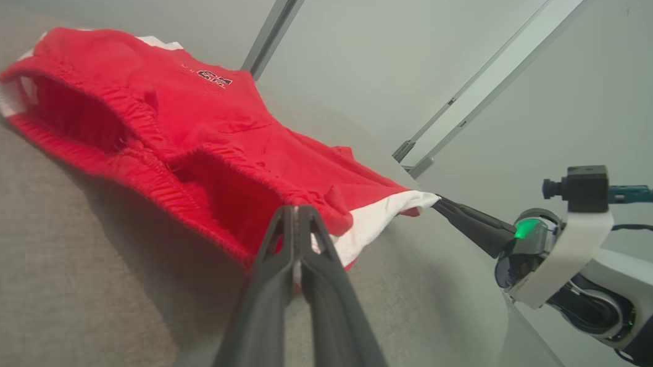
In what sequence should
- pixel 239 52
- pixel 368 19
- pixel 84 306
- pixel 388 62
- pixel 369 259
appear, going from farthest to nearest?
pixel 388 62
pixel 368 19
pixel 239 52
pixel 369 259
pixel 84 306

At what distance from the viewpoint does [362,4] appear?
0.791 m

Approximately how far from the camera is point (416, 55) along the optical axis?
1059mm

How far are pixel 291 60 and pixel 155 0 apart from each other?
356 millimetres

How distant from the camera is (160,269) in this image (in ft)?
0.513

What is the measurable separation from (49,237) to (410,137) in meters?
1.458

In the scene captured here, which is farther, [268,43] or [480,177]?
[480,177]

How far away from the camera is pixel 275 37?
2.411ft

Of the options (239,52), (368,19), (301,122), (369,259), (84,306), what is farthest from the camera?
(368,19)

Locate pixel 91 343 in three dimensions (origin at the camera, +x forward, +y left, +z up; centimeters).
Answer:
(11.4, 9.8, -6.7)

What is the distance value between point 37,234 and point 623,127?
1426mm

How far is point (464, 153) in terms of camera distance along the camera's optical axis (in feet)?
4.327

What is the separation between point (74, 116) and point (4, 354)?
0.131 m

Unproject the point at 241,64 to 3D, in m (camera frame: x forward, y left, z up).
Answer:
(0.732, 0.209, 0.291)

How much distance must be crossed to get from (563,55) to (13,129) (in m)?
1.463

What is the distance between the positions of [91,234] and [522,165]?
1.352 metres

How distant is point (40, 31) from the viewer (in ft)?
0.779

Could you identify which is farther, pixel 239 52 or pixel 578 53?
pixel 578 53

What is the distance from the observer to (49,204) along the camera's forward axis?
0.139 meters

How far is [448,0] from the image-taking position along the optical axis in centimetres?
93.6

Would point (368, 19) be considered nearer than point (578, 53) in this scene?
Yes

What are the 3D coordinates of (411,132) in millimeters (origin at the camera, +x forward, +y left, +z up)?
(1442, -385, 234)

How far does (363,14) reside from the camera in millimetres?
820
